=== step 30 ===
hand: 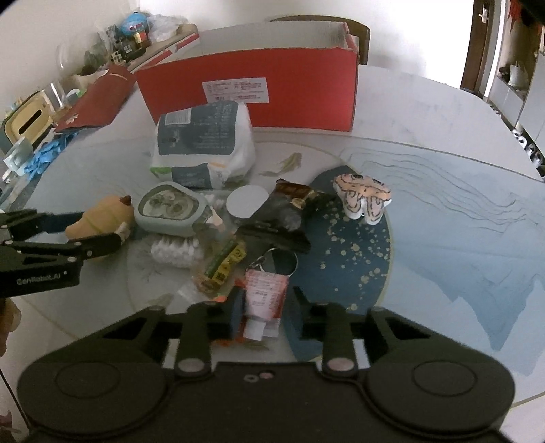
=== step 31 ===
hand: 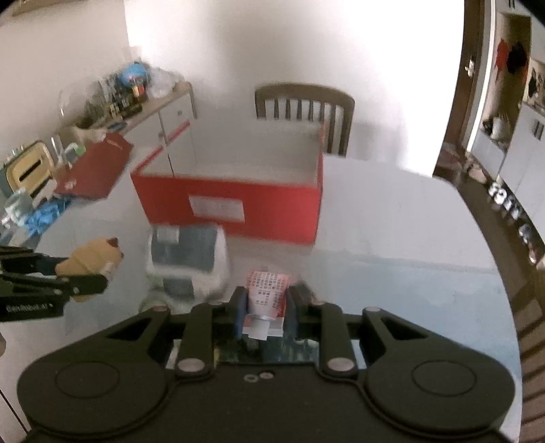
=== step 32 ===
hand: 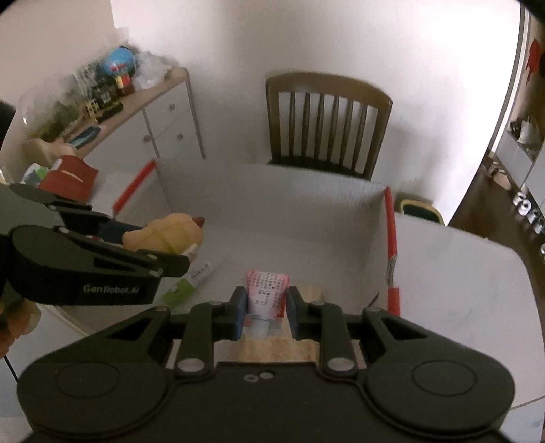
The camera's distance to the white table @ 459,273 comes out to 28.1cm.
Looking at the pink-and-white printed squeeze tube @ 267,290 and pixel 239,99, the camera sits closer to the pink-and-white printed squeeze tube @ 267,290.
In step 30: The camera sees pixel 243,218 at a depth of 21.1cm.
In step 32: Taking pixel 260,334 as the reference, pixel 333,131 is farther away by 77.1cm.
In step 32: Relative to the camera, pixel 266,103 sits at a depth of 92.3cm.
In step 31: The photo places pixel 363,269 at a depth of 33.6cm.
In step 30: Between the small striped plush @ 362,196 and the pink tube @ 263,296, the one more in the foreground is the pink tube.
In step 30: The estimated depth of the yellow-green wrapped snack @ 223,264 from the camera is 18.6cm.
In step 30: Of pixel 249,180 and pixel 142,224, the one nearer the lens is pixel 142,224.
